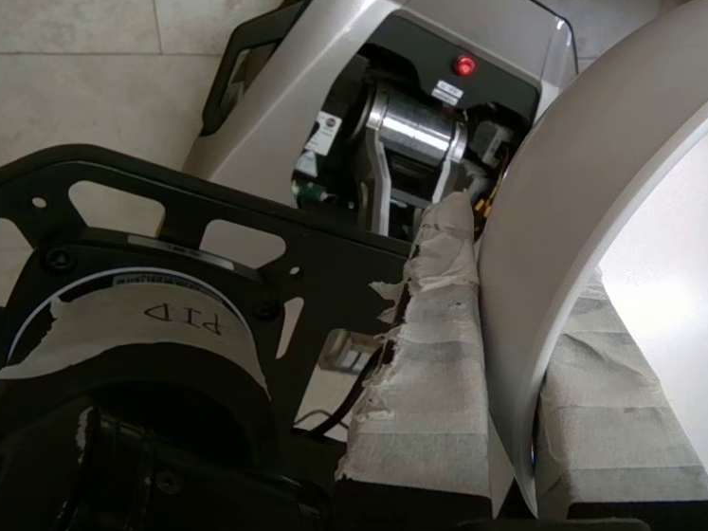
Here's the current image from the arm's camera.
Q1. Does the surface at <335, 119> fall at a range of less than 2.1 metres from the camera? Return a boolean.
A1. True

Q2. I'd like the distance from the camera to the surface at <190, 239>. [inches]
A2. 11.1

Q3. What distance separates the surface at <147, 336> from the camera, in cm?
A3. 21.9

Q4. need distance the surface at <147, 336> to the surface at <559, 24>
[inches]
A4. 31.6

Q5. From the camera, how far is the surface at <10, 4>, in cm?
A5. 95.8

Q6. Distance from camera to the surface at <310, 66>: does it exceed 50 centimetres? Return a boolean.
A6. True

